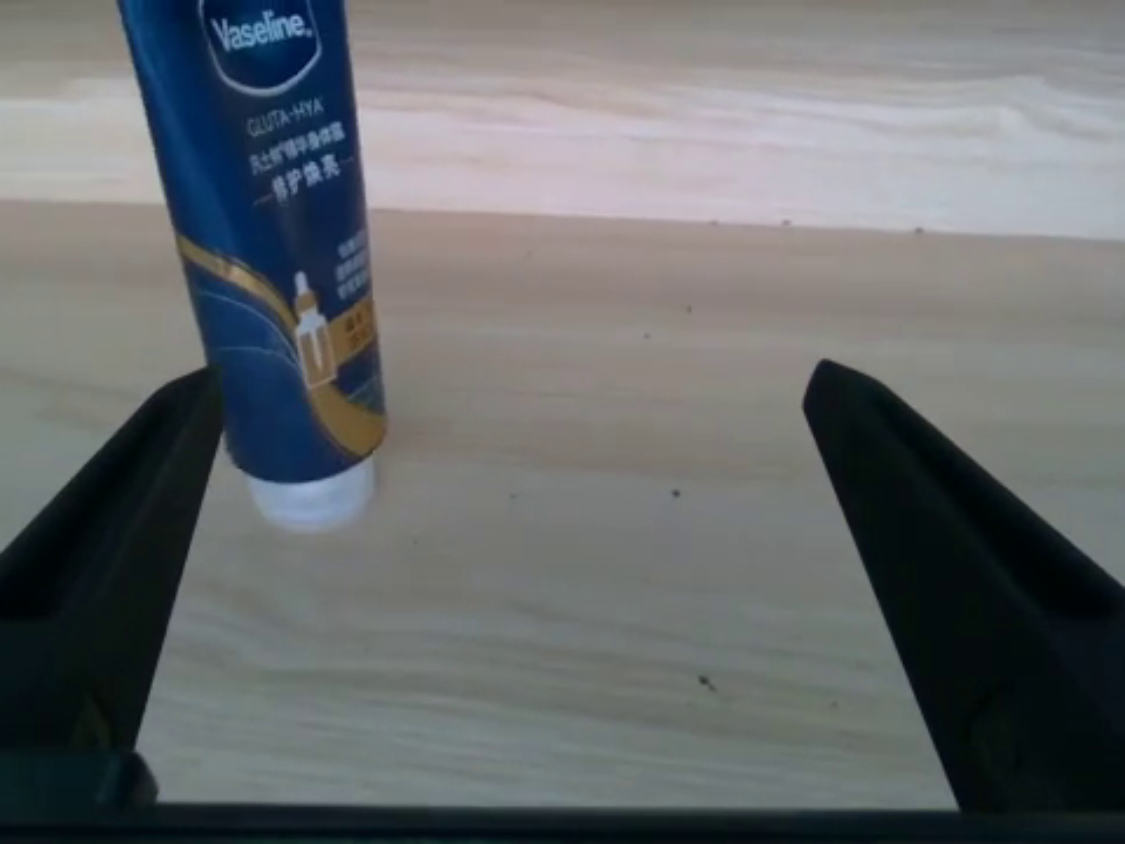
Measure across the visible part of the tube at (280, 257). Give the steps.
True span ≈ 5.9 cm
Edges: (184, 269), (368, 248)
Span in the image = sqrt((368 - 184)^2 + (269 - 248)^2) = 185 px
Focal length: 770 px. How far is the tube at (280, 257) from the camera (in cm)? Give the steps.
Distance = focal length * true span / span in the image = 770 * 5.9 / 185 = 24.6 cm
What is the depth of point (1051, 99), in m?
0.48
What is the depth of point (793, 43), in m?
0.49
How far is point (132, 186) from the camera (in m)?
0.60
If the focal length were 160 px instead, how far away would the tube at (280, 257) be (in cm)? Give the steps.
Distance = focal length * true span / span in the image = 160 * 5.9 / 185 = 5.1 cm
